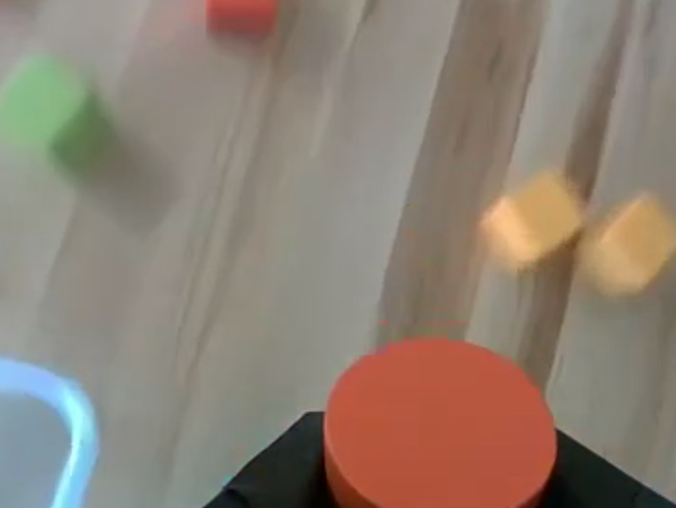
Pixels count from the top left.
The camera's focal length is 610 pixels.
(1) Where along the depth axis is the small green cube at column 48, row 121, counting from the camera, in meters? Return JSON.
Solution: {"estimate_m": 0.229}
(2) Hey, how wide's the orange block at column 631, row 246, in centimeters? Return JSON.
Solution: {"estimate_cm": 4.6}
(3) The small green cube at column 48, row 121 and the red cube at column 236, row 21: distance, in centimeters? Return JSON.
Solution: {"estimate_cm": 9.8}
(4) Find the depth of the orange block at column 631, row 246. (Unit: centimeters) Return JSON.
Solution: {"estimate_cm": 26.7}
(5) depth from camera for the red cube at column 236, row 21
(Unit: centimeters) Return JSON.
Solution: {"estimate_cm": 27.4}
